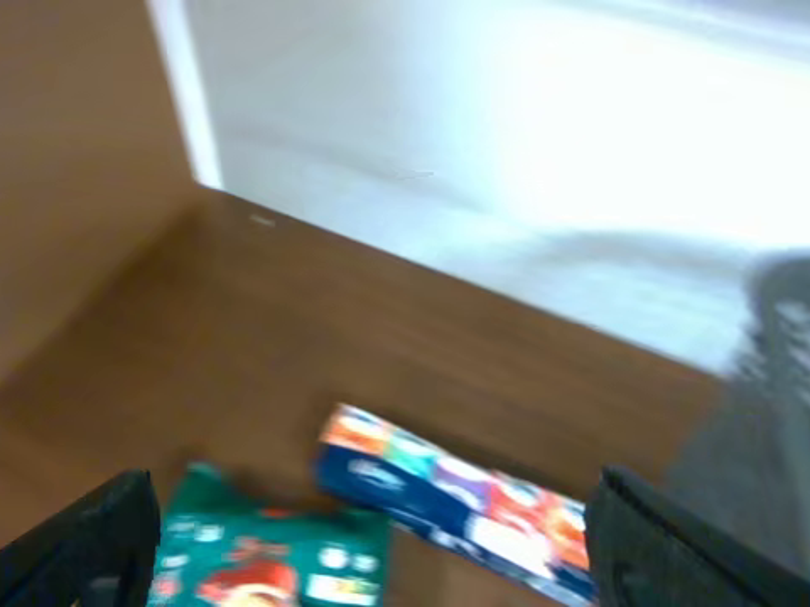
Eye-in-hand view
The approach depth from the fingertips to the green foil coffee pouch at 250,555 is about 9.2 inches.
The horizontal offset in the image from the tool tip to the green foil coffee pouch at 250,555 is 4.2 inches to the left.
